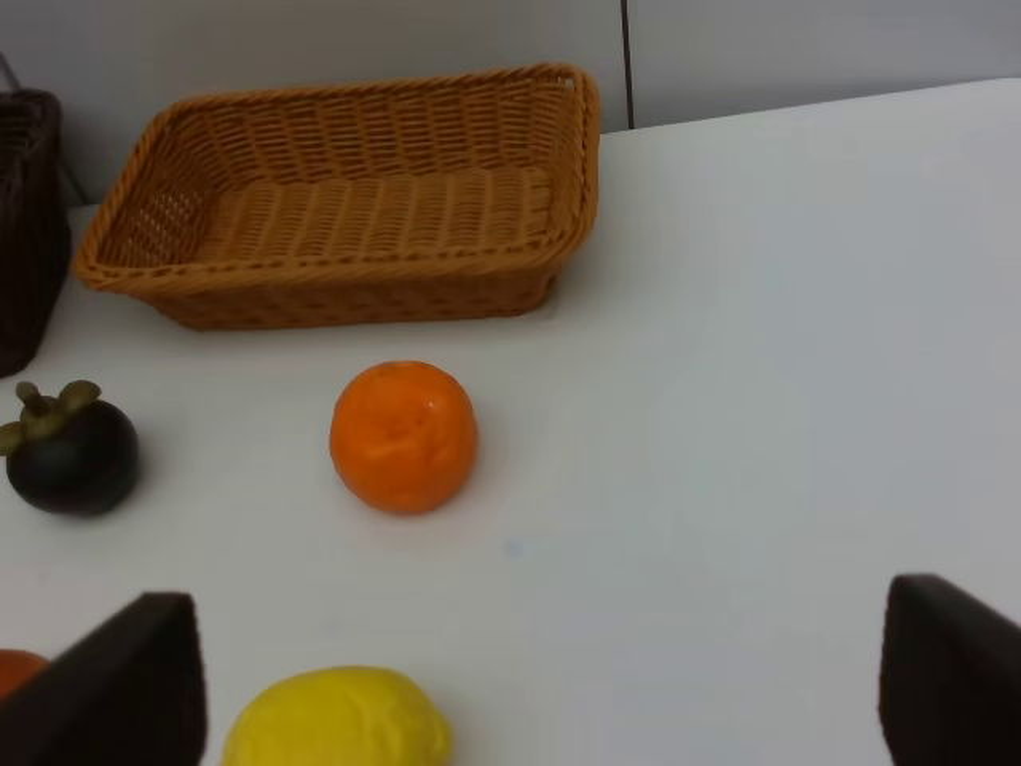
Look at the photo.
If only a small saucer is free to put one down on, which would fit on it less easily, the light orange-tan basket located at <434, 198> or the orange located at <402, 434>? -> the light orange-tan basket
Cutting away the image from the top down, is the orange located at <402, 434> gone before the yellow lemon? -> yes
